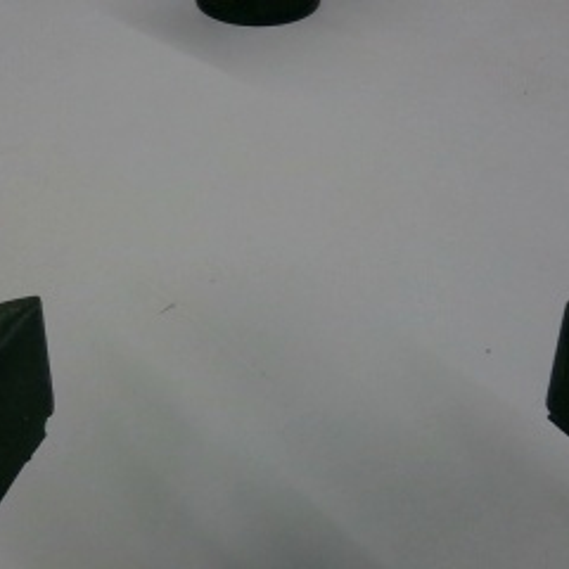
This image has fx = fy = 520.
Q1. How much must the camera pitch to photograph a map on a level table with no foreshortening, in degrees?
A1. About 39°.

